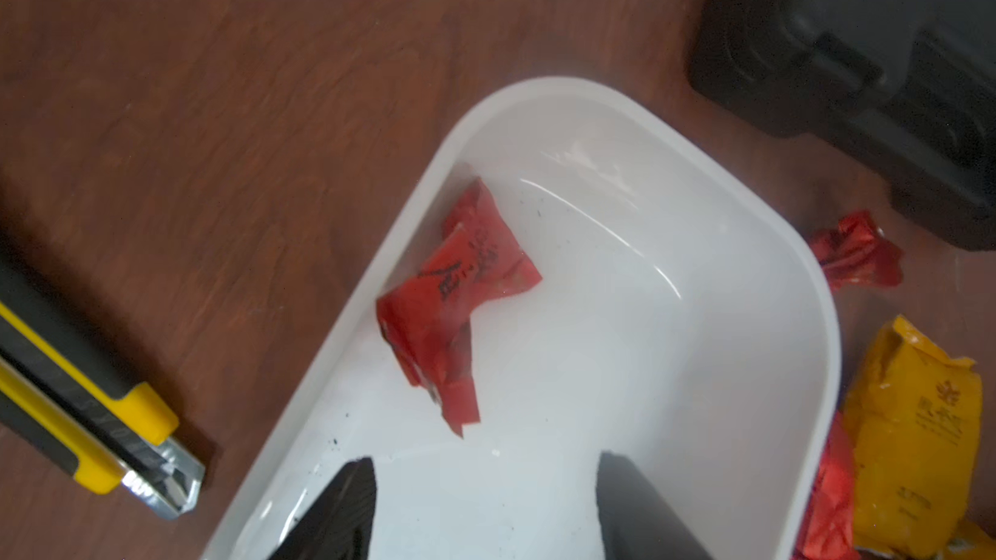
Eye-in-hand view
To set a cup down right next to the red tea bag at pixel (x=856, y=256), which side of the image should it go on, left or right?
right
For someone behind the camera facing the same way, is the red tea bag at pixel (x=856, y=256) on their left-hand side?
no
